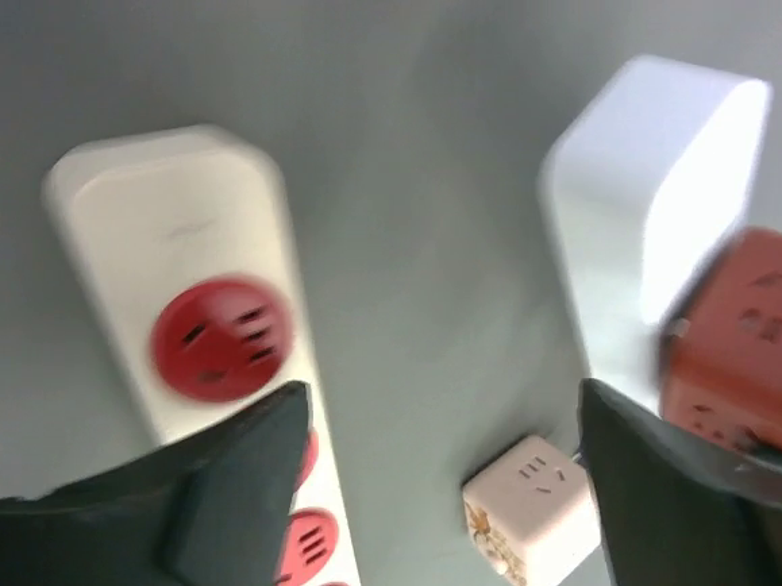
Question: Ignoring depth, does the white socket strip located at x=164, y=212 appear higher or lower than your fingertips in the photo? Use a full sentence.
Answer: In the photo, the white socket strip located at x=164, y=212 appears higher than the fingertips.

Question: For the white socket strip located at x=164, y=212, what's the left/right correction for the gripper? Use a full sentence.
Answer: The arm's lateral step to align the jaws with the white socket strip located at x=164, y=212 is 62 millimetres left.

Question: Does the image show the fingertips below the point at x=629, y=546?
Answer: No.

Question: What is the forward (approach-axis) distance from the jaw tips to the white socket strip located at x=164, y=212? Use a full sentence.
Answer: The remaining forward travel before the fingers are even with the white socket strip located at x=164, y=212 is 12 millimetres.

